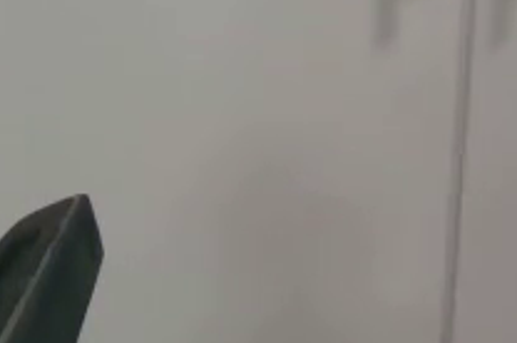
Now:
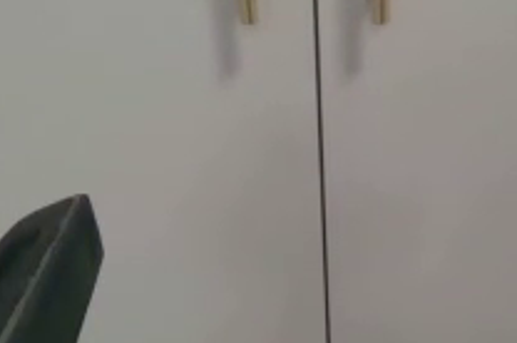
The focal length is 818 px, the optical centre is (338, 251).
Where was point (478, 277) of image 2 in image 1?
out of view
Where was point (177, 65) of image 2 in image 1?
[340, 33]
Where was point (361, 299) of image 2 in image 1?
[485, 258]
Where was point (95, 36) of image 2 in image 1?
[267, 5]
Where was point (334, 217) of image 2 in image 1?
[468, 178]
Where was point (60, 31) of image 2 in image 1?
[236, 0]
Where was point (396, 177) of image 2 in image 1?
out of view
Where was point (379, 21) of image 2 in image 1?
out of view
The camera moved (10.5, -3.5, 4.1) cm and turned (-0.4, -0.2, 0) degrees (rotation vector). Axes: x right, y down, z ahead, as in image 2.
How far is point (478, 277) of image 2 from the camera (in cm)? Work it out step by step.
Match in image 1: out of view, so can't triangulate
Depth ≈ 60.9 cm
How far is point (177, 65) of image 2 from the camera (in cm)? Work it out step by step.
Match in image 1: (340, 33)
Lens distortion: small
With the camera's turn undone = (340, 33) rotated by (0.4, 0.2, 0) degrees = (343, 27)
Disparity in x = 343 - 177 = 166 px
Pixels from centre = 343 - 338 = 5 px
Depth = (focal length * move right - pixels from centre * move ahead) / disparity = (818 * 10.5 - 5 * 4.1) / 166 = (8589 - 20.5) / 166 = 8568.5 / 166 = 51.6 cm
